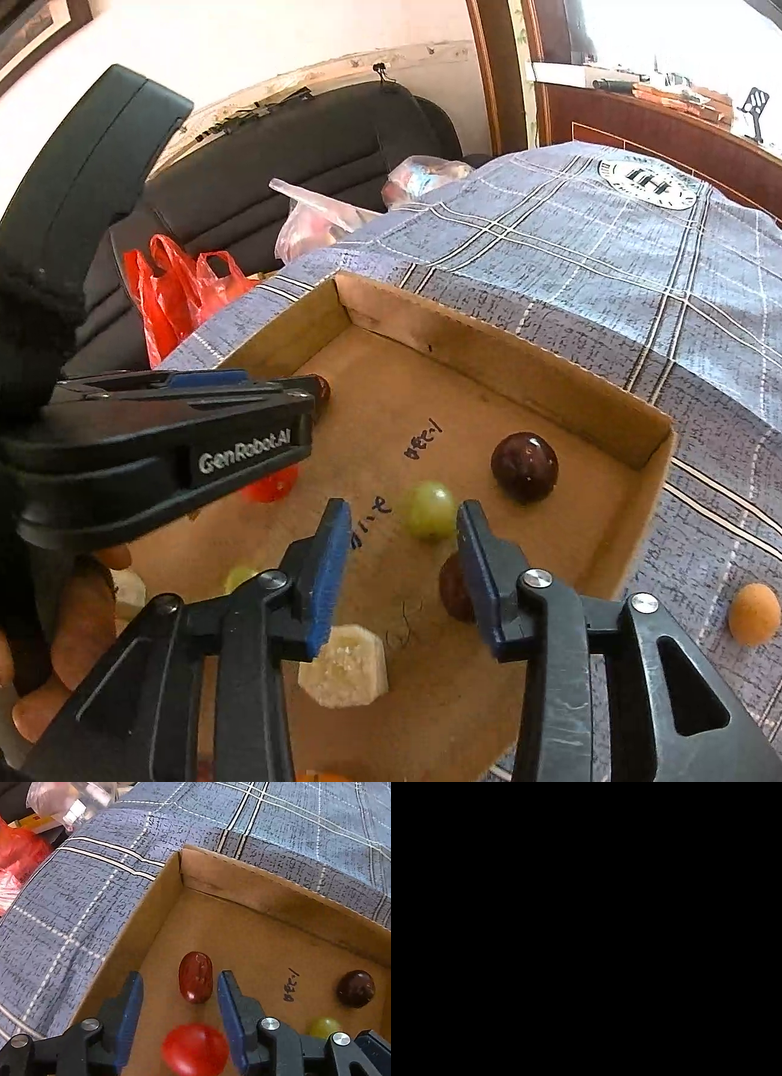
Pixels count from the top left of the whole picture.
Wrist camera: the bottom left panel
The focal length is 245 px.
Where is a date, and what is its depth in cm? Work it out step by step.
Pixel: (195, 978)
Endpoints: (196, 951), (196, 1003)
Apparent span = 1003 − 951 = 52 px
True span ≈ 3.1 cm
Depth = focal length × true span / apparent span = 245 × 3.1 / 52 = 14.6 cm
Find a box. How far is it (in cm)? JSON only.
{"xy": [309, 908], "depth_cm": 14.7}
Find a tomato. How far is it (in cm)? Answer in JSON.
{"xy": [195, 1053], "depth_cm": 10.5}
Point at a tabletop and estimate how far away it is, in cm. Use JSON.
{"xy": [270, 812], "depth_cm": 22.7}
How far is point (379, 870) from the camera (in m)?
0.20
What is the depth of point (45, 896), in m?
0.17
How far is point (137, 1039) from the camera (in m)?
0.13
